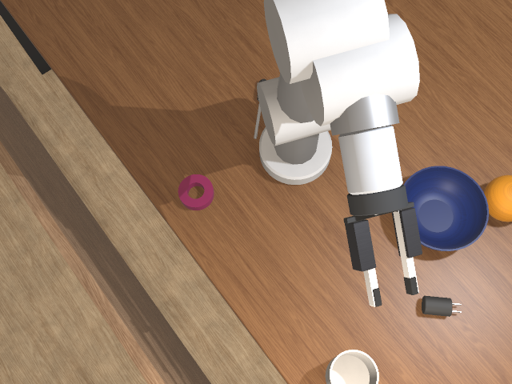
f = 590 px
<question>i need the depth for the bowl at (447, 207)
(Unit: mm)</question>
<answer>1080 mm.</answer>
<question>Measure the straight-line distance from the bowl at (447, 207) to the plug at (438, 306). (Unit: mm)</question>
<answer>189 mm.</answer>
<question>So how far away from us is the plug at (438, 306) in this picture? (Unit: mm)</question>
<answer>997 mm.</answer>
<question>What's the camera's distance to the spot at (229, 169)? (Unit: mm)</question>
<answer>1120 mm.</answer>
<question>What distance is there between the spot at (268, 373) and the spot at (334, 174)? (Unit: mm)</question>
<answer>845 mm.</answer>
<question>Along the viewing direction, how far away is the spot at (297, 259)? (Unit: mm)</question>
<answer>1059 mm.</answer>
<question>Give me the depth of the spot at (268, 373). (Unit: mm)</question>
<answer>1732 mm.</answer>
